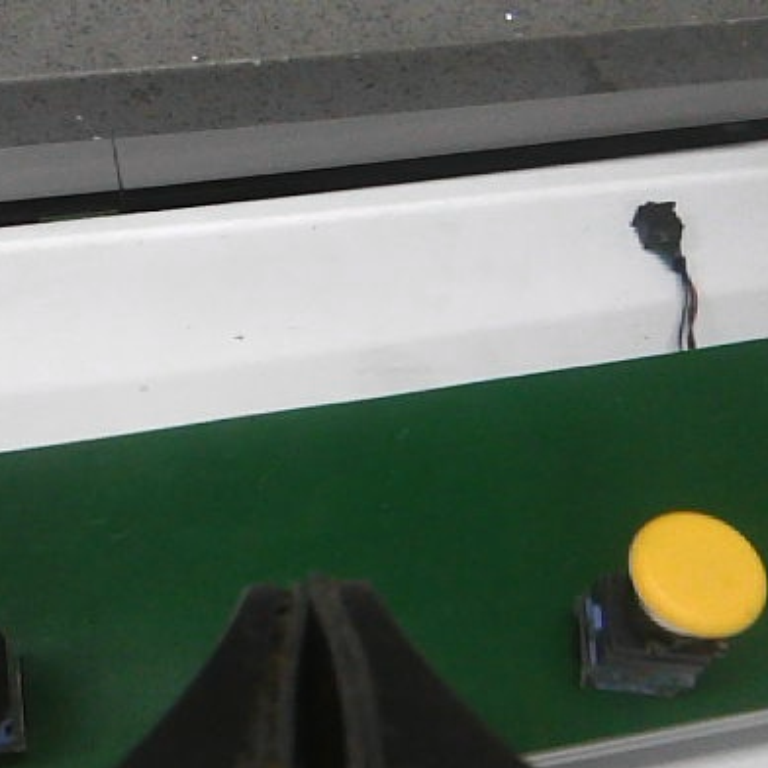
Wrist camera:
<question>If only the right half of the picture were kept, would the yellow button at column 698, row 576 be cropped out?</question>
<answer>no</answer>
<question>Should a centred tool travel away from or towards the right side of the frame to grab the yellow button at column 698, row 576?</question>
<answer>towards</answer>
